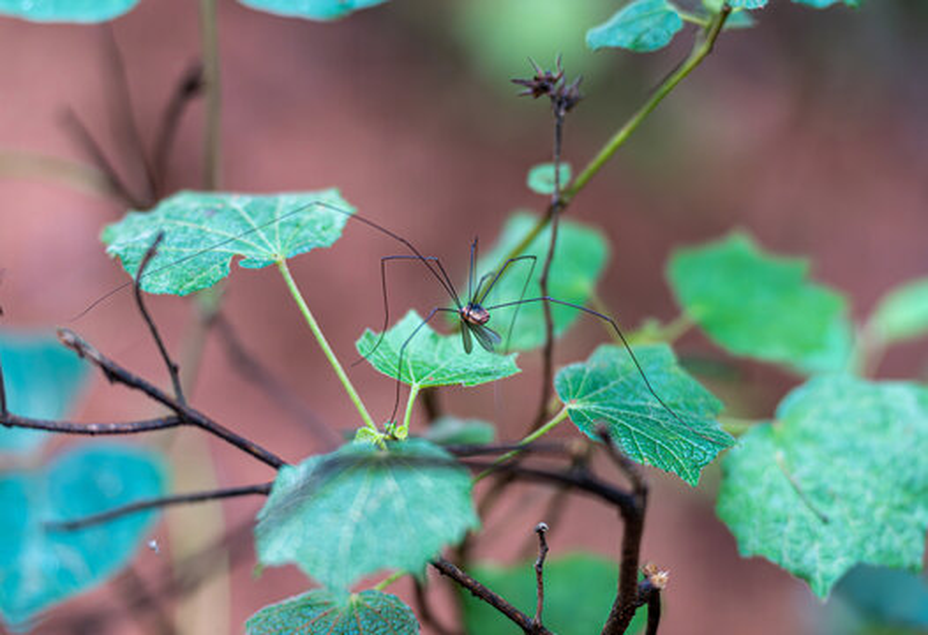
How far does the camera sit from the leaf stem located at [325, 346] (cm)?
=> 17.4 cm
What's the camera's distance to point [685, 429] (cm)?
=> 17.8 cm
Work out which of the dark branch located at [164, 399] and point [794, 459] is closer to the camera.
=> The dark branch located at [164, 399]
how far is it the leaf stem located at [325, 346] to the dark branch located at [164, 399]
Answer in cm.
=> 2.5 cm
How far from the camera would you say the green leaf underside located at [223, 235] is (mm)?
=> 196 mm
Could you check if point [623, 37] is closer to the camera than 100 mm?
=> No
